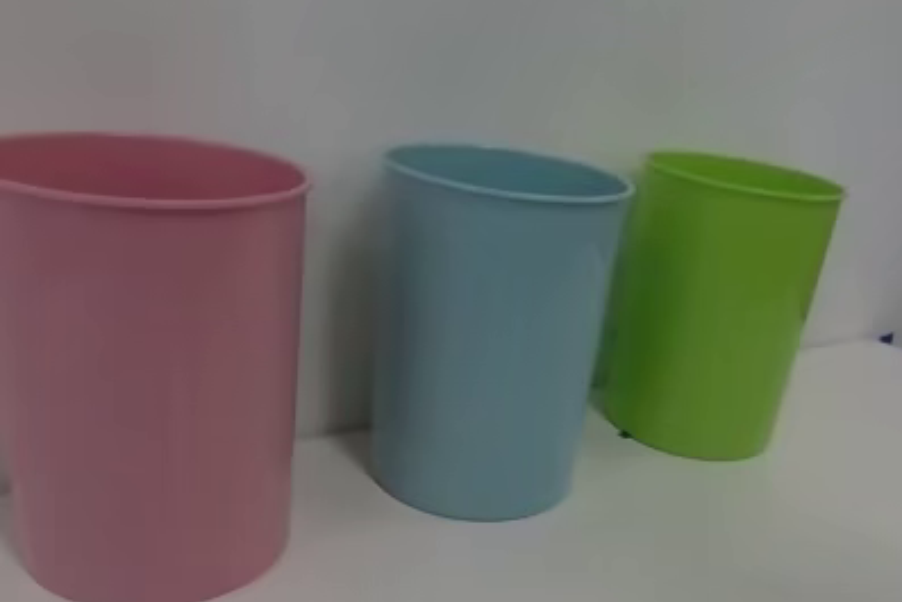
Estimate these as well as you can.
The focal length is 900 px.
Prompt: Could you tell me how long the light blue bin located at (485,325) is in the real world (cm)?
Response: 26.7

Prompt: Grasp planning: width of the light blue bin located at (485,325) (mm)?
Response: 150

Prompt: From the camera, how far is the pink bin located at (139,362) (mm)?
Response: 422

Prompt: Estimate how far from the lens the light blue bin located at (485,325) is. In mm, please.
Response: 547

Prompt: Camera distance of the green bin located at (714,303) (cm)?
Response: 68.7

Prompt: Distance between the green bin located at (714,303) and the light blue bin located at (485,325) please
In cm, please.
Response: 22.0

